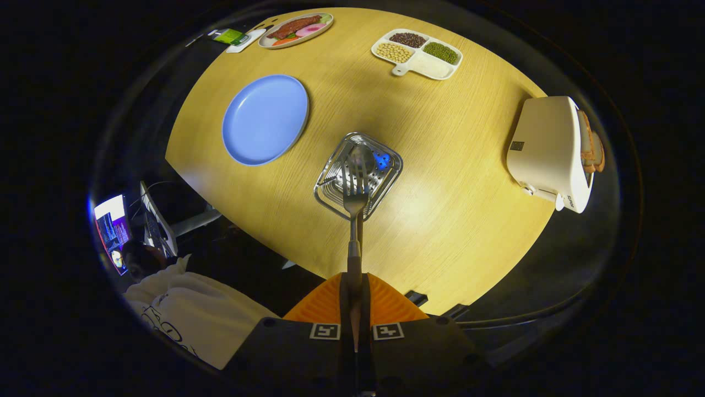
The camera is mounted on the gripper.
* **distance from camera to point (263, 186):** 12.4 in.
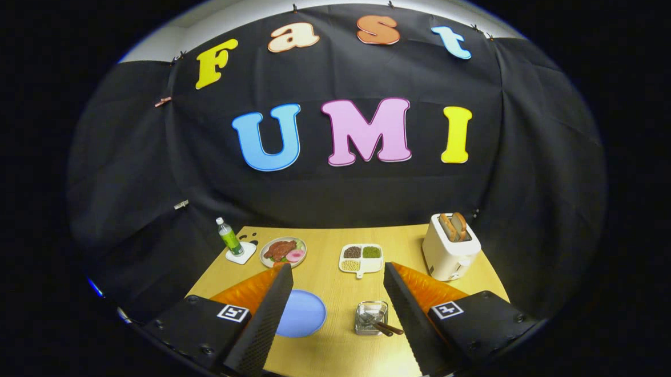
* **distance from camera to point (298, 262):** 24.8 in.
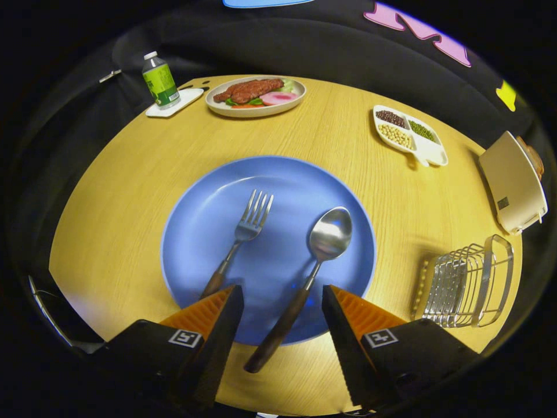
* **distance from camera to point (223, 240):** 7.0 in.
